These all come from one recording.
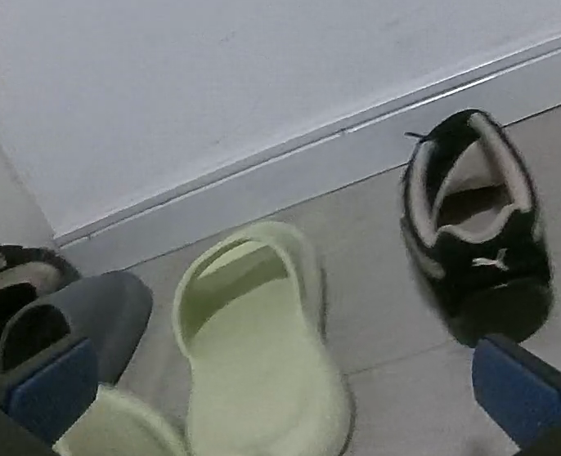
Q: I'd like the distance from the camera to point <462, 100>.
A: That's 532mm.
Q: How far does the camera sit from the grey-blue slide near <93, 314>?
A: About 450mm.
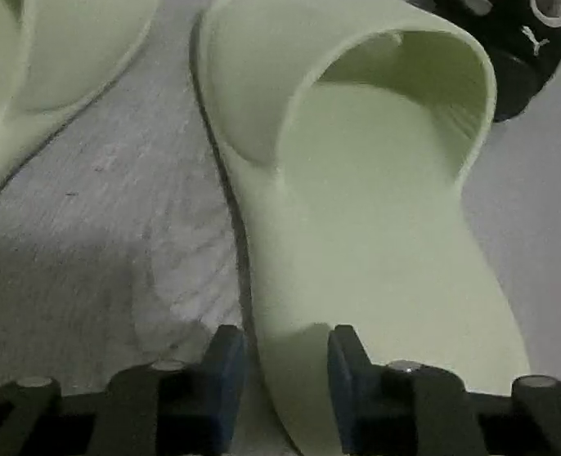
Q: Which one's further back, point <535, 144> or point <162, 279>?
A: Farther: point <535, 144>
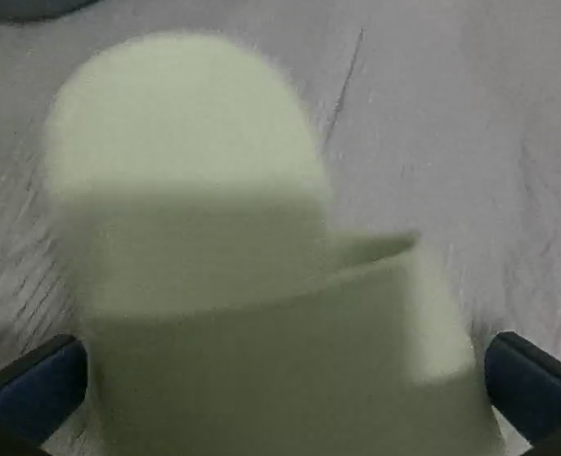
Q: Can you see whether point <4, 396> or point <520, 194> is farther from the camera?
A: The farther one is point <520, 194>.
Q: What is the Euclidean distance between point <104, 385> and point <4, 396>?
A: Approximately 35mm.
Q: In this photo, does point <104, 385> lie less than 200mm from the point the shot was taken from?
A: Yes
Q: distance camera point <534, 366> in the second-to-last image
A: Maybe 244mm.
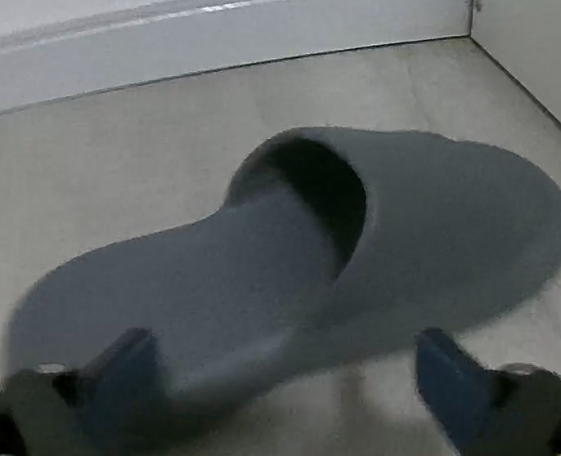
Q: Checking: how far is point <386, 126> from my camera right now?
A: It's 447mm away.
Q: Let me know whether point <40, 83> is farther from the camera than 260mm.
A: Yes
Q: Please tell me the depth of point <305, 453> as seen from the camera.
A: Looks like 249mm.
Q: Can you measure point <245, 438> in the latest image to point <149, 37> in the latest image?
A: Around 357mm.
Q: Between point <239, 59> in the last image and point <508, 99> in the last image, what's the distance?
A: My estimate is 231mm.
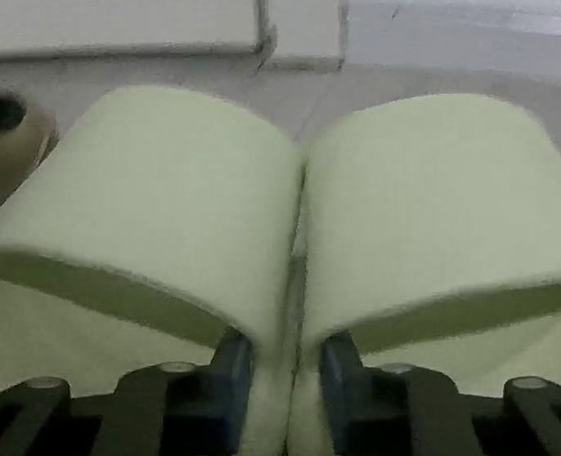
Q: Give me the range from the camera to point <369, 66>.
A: Looks like 536mm.
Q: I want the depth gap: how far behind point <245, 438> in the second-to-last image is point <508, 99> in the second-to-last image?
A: The gap is 202mm.
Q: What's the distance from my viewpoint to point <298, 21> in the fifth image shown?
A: Somewhere near 533mm.
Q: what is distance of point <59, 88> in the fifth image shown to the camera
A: Maybe 562mm.
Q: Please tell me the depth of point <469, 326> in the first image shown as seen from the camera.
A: Estimated at 330mm.
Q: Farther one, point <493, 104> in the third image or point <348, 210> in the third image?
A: The farther one is point <493, 104> in the third image.
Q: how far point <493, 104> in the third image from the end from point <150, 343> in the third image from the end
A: Estimated: 194mm.
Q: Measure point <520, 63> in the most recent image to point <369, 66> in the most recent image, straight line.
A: That's roughly 138mm.
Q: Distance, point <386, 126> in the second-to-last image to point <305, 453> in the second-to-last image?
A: approx 272mm
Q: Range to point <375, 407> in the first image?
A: About 337mm from the camera.
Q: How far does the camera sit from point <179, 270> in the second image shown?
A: Somewhere near 211mm.
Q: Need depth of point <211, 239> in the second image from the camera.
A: Roughly 225mm from the viewpoint.
